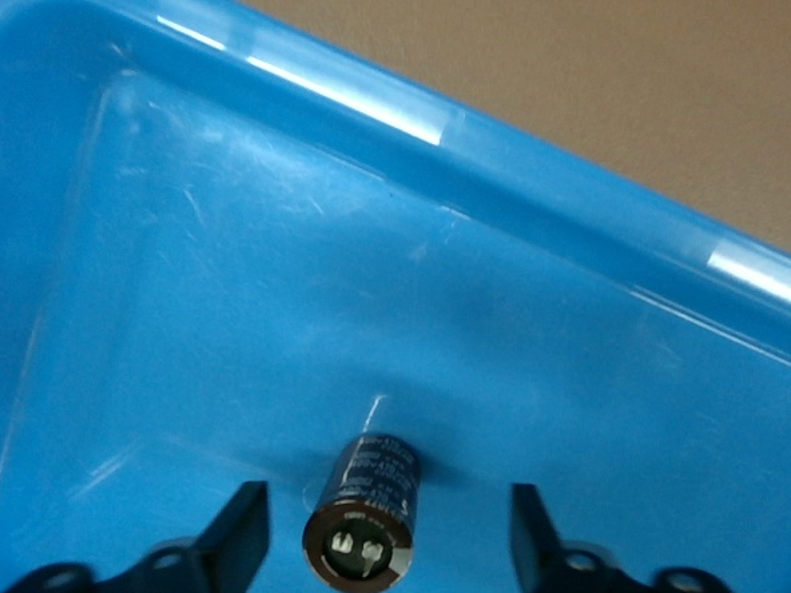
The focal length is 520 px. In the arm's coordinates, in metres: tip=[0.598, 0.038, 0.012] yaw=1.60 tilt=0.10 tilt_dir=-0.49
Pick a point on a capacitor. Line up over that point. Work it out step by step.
Capacitor: pixel (365, 522)
Spot straight below the gripper: (388, 521)
Error right in the picture: about -0.003 m
Error up in the picture: about 0.014 m
Picture right, in the arm's axes = (cos(yaw), sin(yaw)) = (cos(1.60), sin(1.60)) = (-0.029, 1.000)
Picture up, in the arm's axes = (-sin(yaw), cos(yaw)) = (-1.000, -0.029)
Move = error right * picture right + error up * picture up = -0.003 * (-0.029, 1.000) + 0.014 * (-1.000, -0.029) = (-0.014, -0.003) m
New position = tip + move = (0.598, 0.038) + (-0.014, -0.003) = (0.584, 0.035) m
Distance to move = sqrt((-0.014)^2 + (-0.003)^2) = 0.014 m
Lined up already (within 0.02 m)? 0.014 < 0.02, so yes
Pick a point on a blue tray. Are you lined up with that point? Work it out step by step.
Blue tray: pixel (579, 333)
Spot straight below the gripper: (388, 521)
Error right in the picture: about 0.062 m
Error up in the picture: about 0.057 m
Picture right, in the arm's axes = (cos(yaw), sin(yaw)) = (cos(1.60), sin(1.60)) = (-0.029, 1.000)
Picture up, in the arm's axes = (-sin(yaw), cos(yaw)) = (-1.000, -0.029)
Move = error right * picture right + error up * picture up = 0.062 * (-0.029, 1.000) + 0.057 * (-1.000, -0.029) = (-0.059, 0.060) m
New position = tip + move = (0.598, 0.038) + (-0.059, 0.060) = (0.539, 0.098) m
Distance to move = sqrt((-0.059)^2 + 0.060^2) = 0.084 m
Lined up (within 0.02 m)? 0.084 >= 0.02, so no
